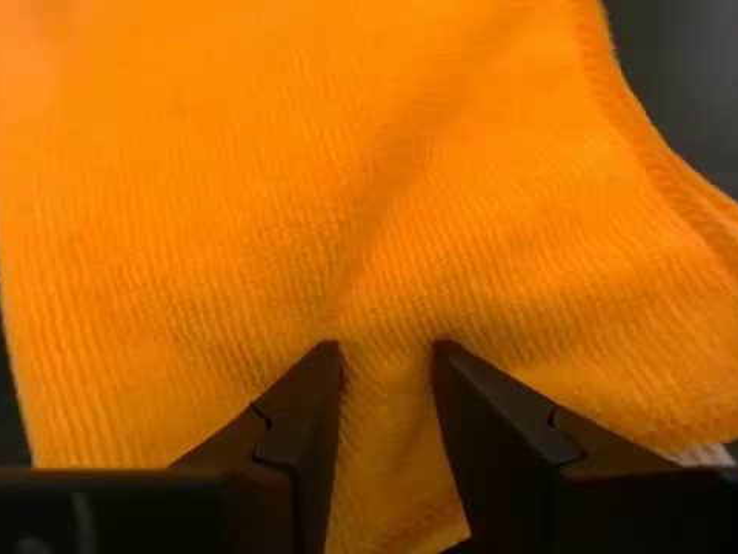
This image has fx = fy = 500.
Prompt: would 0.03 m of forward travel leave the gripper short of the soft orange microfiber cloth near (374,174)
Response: nope

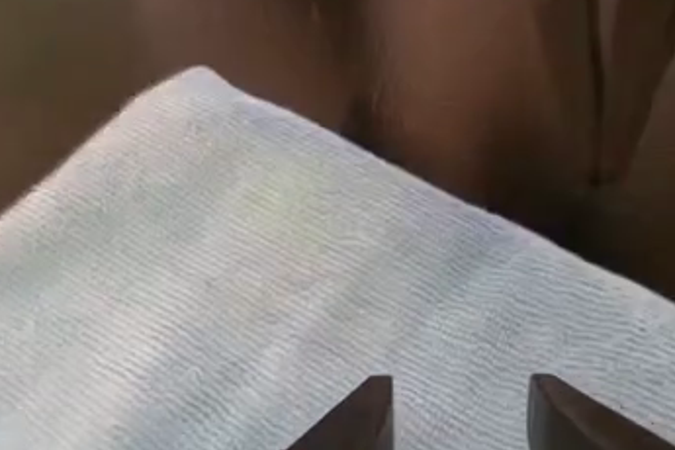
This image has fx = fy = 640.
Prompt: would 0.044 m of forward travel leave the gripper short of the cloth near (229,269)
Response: yep

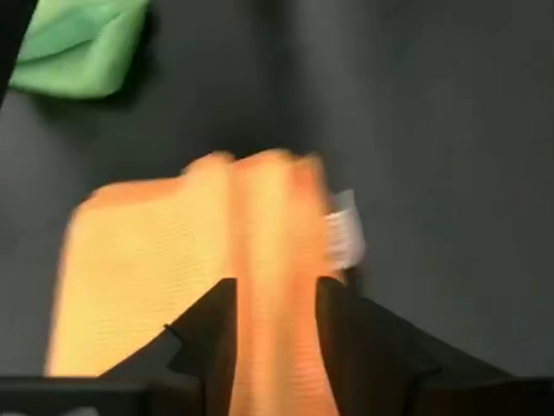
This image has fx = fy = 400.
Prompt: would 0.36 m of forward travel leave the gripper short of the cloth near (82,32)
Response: nope

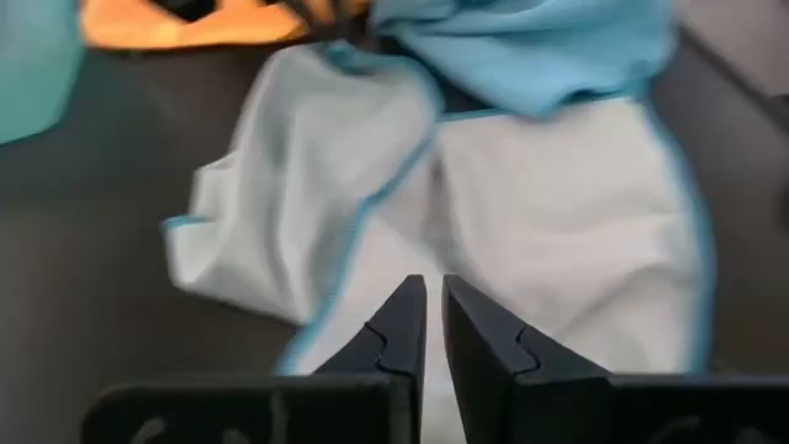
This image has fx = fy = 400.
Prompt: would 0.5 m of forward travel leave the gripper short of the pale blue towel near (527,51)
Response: nope

